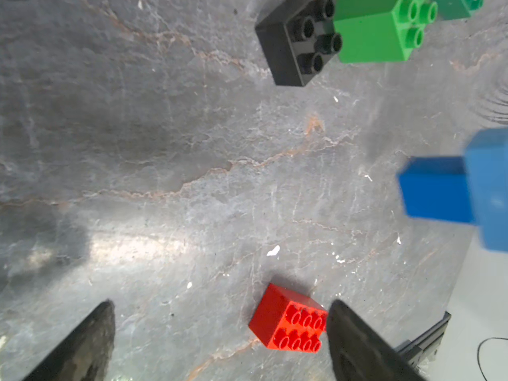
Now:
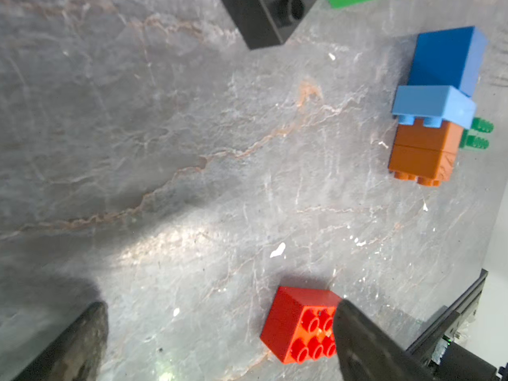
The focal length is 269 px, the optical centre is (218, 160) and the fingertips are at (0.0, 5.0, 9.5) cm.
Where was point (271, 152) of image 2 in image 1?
[279, 167]
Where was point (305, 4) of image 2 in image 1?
[323, 60]
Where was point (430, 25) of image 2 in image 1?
[416, 85]
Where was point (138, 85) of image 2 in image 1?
[195, 99]
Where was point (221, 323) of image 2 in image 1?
[221, 304]
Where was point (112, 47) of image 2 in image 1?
[183, 69]
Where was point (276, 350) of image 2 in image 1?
[261, 337]
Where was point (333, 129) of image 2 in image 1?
[329, 157]
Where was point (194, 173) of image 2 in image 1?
[221, 173]
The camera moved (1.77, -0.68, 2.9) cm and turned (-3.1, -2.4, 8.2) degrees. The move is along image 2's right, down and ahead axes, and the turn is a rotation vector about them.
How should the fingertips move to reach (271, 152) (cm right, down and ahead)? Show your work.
Same point in image 1: (279, 167)
Lens distortion: small
Without the rotation = (279, 167) rotated by (3.1, 2.4, -8.2) degrees = (290, 143)
Parallax in x = 290 − 271 = 19 px
Pixels from centre = 290 − 218 = 72 px
Depth = (focal length × move right − pixels from centre × move ahead) / parallax = (269 × 1.77 − 72 × 2.9) / 19 = (476.13 − 208.8) / 19 = 267.33 / 19 = 14.1 cm
Right of the camera = (x − centre x) × depth / focal length = (271 − 218) × 14.1 / 269 = 2.8 cm
Down from the camera = (y − centre y) × depth / focal length = (152 − 160) × 14.1 / 269 = -0.4 cm
Offset = (right, down, depth) − fingertips = (2.8, -0.4, 14.1) − (0.0, 5.0, 9.5) = (2.8, -5.4, 4.6) cm
Between the fingers? no
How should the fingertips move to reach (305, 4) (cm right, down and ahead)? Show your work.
Same point in image 1: (323, 60)
Lens distortion: small
Without the rotation = (323, 60) rotated by (3.1, 2.4, -8.2) degrees = (322, 26)
Parallax in y = 26 − 4 = 22 px
Pixels from centre = 26 − 160 = -134 px
Depth = (focal length × move down − pixels from centre × move ahead) / parallax = (269 × (-0.68) − (-134) × 2.9) / 22 = (-182.92 − (-388.6)) / 22 = 205.68 / 22 = 9.3 cm
Right of the camera ≈ 3.0 cm
Down from the camera ≈ -5.1 cm
Offset = (right, down, depth) − fingertips = (3.0, -5.1, 9.3) − (0.0, 5.0, 9.5) = (3.0, -10.1, -0.2) cm
Between the fingers? no
